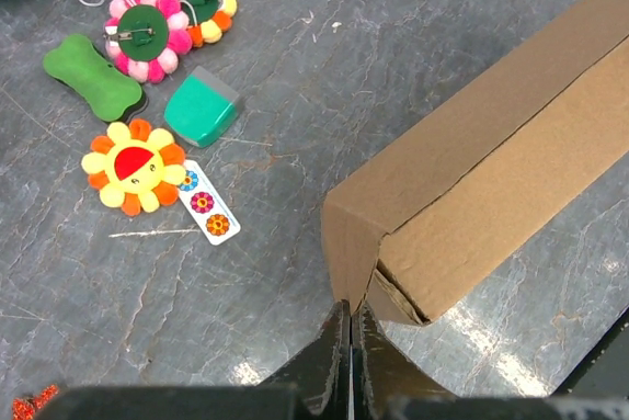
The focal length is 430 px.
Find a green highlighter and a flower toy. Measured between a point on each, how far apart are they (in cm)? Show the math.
Green highlighter: at (203, 108), depth ≈ 32.5 cm
Flower toy: at (135, 167), depth ≈ 31.3 cm
Gap across the image ≈ 6.6 cm
Depth gap = 32.5 − 31.3 = 1.2 cm
Total distance = √(gap across the image² + depth gap²) = √(6.6² + 1.2²) = 6.7 cm
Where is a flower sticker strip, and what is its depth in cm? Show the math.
Pixel: (215, 219)
Edge pixels: (185, 176), (228, 239)
Apparent size = √((228 − 185)² + (239 − 176)²) = 76 px
Actual size ≈ 6.0 cm
Depth = focal length × actual size / apparent size = 430 × 6.0 / 76 = 33.9 cm
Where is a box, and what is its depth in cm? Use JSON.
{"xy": [493, 140], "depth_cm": 15.6}
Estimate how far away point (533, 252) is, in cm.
36.3
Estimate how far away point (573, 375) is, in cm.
35.5
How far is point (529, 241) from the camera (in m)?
0.365
